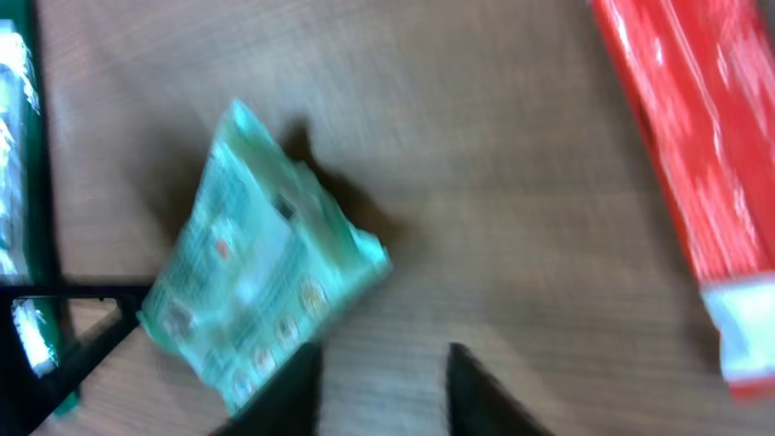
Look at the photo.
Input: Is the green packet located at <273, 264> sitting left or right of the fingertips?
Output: left
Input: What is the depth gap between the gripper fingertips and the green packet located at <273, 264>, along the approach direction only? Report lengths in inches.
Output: 1.9 in
